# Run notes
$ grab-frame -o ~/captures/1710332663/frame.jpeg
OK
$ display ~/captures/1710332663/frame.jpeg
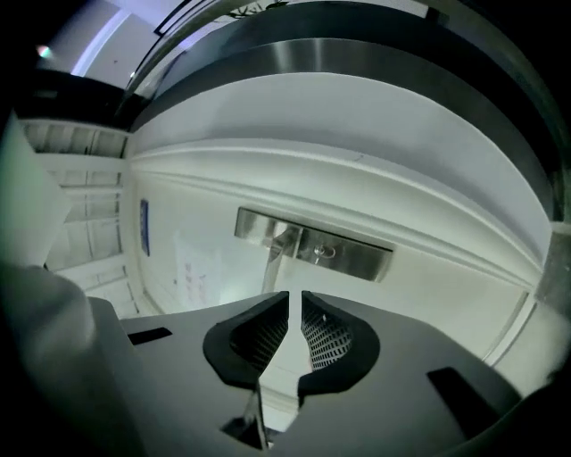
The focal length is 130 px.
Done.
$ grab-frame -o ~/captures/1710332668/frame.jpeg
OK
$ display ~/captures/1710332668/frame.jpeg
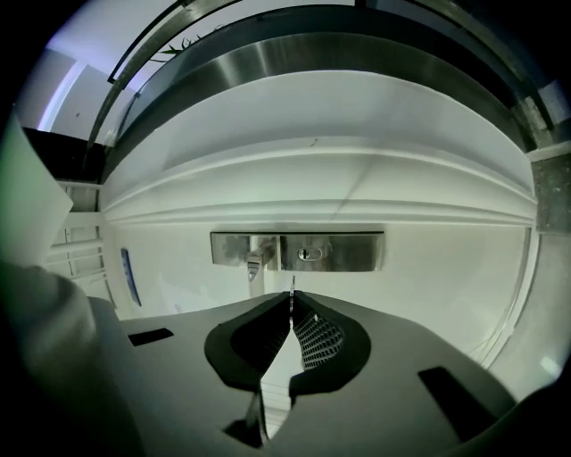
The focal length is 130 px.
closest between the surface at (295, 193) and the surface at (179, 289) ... the surface at (295, 193)
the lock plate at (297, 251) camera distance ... 22.1 cm
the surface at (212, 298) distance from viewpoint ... 28.1 cm
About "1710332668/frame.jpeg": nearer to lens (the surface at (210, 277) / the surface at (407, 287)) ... the surface at (407, 287)
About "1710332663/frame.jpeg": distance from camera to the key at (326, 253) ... 24.6 cm
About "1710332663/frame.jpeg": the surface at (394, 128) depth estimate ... 15.4 cm
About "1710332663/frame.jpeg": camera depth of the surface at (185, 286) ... 40.4 cm
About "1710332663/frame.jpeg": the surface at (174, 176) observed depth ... 30.9 cm
